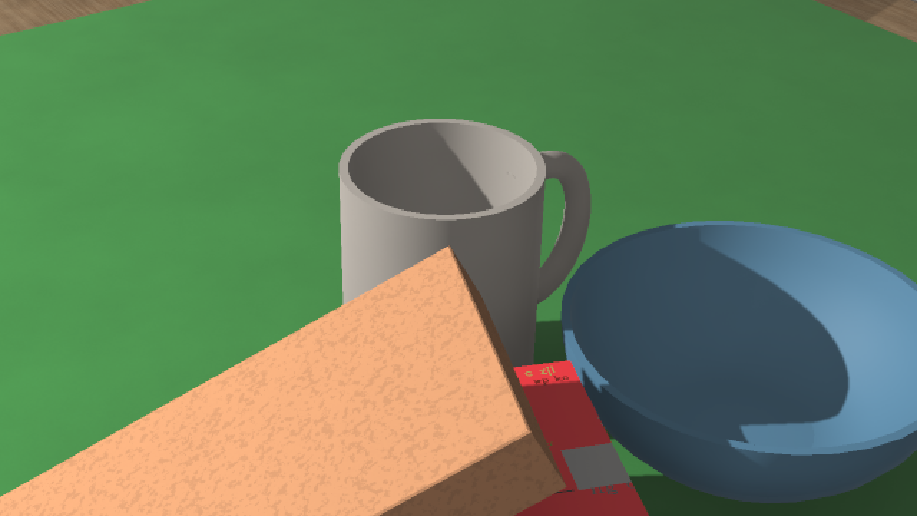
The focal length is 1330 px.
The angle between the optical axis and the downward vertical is 57 deg.
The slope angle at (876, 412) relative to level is 45 deg.
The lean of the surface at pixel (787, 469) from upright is 9 deg.
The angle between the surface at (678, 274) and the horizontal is 67 deg.
